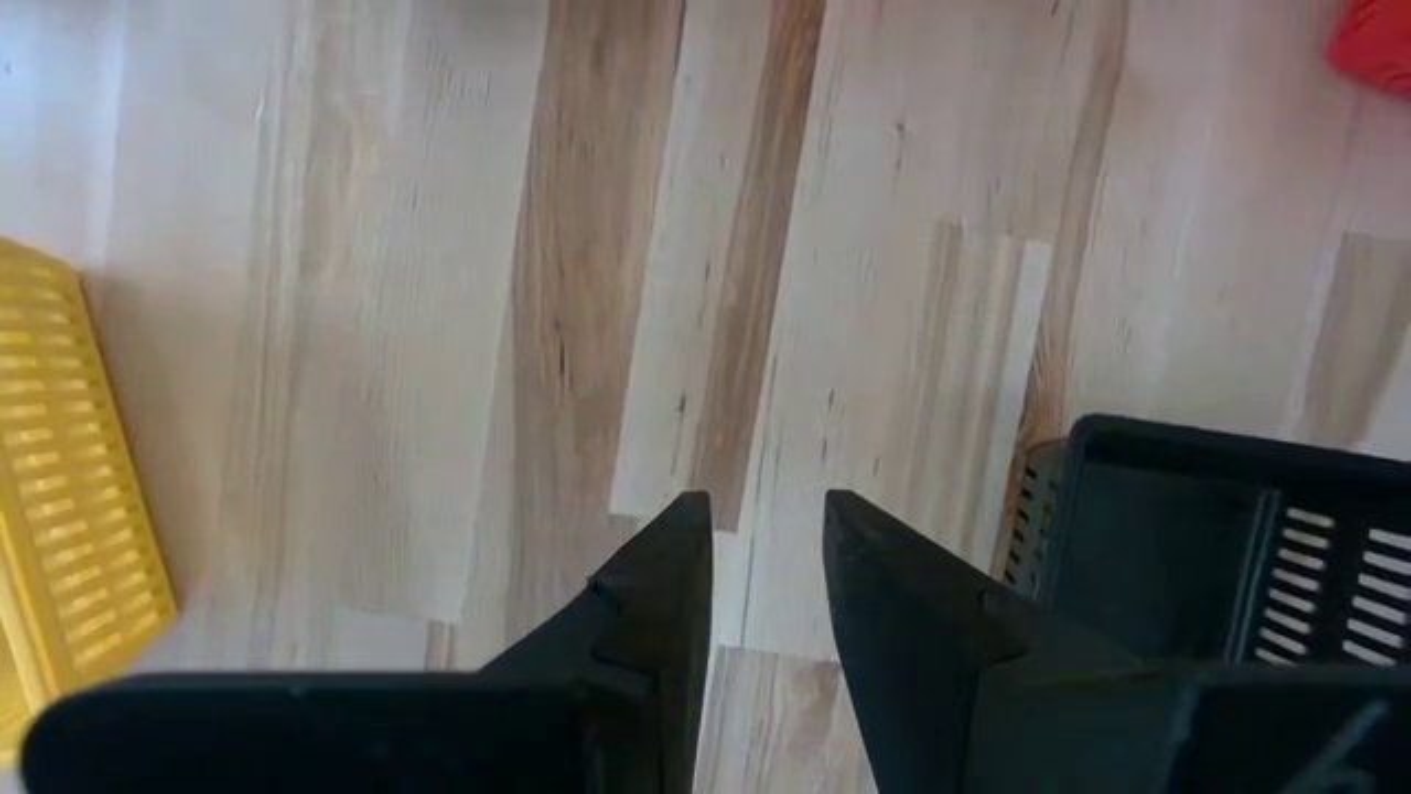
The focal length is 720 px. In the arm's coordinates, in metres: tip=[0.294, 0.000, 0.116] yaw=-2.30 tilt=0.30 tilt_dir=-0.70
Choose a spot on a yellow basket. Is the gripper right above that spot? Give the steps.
Yellow basket: pixel (84, 587)
Where the gripper would land: (747, 441)
Error right in the image: about -0.192 m
Error up in the image: about -0.037 m
Image right, in the arm's axes = (cos(yaw), sin(yaw)) = (cos(-2.30), sin(-2.30)) = (-0.666, -0.746)
Image up, in the arm's axes = (-sin(yaw), cos(yaw)) = (0.746, -0.666)
Move = error right * image right + error up * image up = -0.192 * (-0.666, -0.746) + (-0.037) * (0.746, -0.666) = (0.100, 0.168) m
Target = tip + move = (0.294, 0.000) + (0.100, 0.168) = (0.394, 0.168) m
Length of the move = sqrt(0.100^2 + 0.168^2) = 0.196 m
Lined up (within 0.02 m)? 0.196 >= 0.02, so no
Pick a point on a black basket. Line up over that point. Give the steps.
Black basket: pixel (1207, 541)
Where the gripper would land: (747, 441)
Error right in the image: about 0.157 m
Error up in the image: about -0.035 m
Image right, in the arm's axes = (cos(yaw), sin(yaw)) = (cos(-2.30), sin(-2.30)) = (-0.666, -0.746)
Image up, in the arm's axes = (-sin(yaw), cos(yaw)) = (0.746, -0.666)
Move = error right * image right + error up * image up = 0.157 * (-0.666, -0.746) + (-0.035) * (0.746, -0.666) = (-0.131, -0.094) m
Target = tip + move = (0.294, 0.000) + (-0.131, -0.094) = (0.163, -0.094) m
Length of the move = sqrt((-0.131)^2 + (-0.094)^2) = 0.161 m
Lined up before moving (within 0.02 m)? 0.161 >= 0.02, so no
